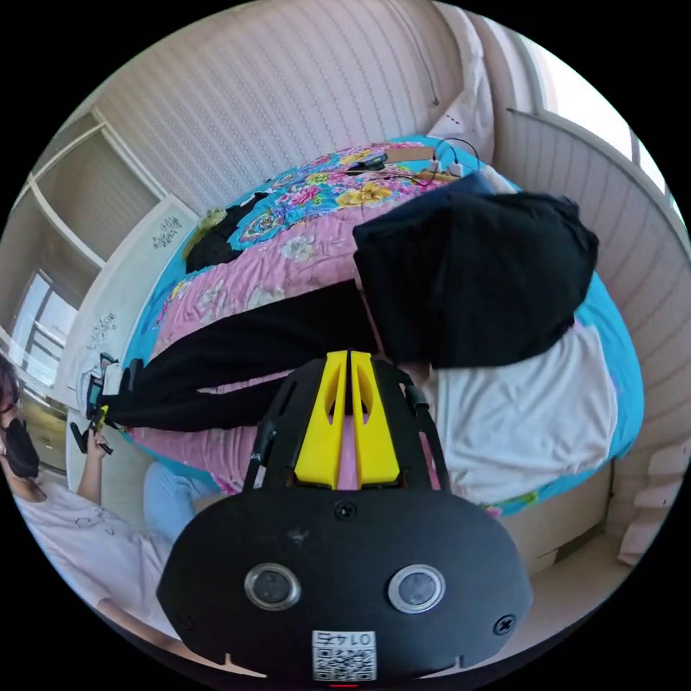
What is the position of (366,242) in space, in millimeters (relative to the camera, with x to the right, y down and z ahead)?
(38, -199, 330)

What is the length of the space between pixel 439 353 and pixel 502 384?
13.5cm

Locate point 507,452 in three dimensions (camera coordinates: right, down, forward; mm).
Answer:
(256, 155, 231)

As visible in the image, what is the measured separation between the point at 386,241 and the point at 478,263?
15.0 cm

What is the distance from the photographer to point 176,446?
527mm

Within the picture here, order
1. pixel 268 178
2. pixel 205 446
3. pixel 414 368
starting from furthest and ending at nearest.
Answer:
1. pixel 268 178
2. pixel 205 446
3. pixel 414 368

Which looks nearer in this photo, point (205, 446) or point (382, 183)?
point (205, 446)

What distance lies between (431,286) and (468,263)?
63mm

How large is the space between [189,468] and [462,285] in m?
0.910

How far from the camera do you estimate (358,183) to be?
80.7 centimetres

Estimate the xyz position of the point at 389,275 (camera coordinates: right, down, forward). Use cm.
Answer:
(7.2, -12.6, 30.6)

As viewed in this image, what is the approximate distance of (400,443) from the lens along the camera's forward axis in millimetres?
67

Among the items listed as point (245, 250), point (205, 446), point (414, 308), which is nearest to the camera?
point (414, 308)

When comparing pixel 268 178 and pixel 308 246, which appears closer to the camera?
pixel 308 246

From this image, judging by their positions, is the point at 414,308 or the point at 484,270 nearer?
the point at 484,270

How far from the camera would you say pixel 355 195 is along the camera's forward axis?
76.1 centimetres

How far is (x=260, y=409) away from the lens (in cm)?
45.8

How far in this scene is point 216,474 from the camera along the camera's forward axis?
0.455 m

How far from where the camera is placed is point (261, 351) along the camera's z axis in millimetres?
526

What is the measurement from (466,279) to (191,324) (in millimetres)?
1010

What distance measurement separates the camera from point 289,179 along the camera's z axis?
1214mm

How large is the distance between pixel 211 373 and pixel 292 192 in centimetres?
119.7

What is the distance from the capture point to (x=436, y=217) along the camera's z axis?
0.236 metres
